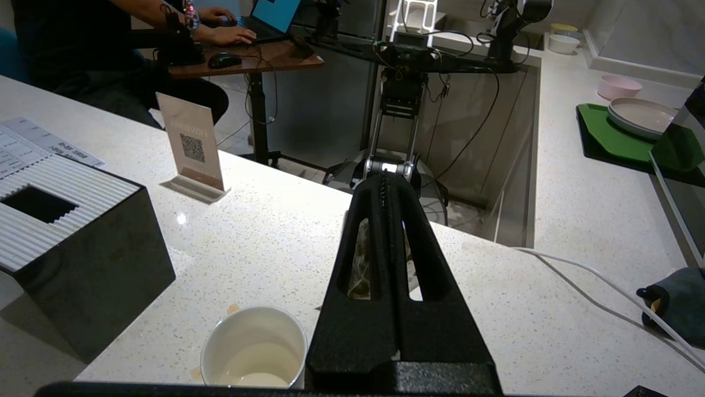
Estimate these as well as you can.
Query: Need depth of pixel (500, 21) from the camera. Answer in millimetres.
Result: 1198 millimetres
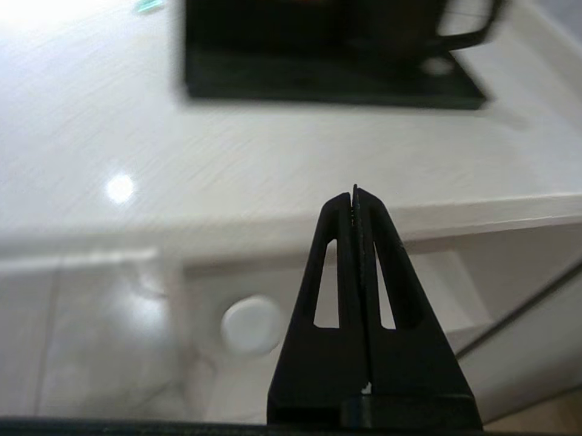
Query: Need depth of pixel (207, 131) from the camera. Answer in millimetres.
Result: 344 millimetres
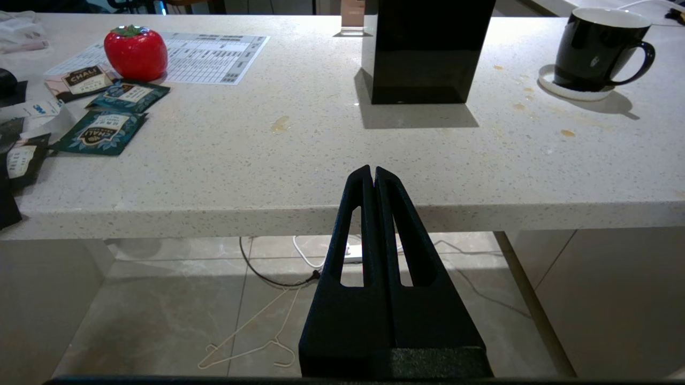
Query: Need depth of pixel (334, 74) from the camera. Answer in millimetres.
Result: 550 millimetres
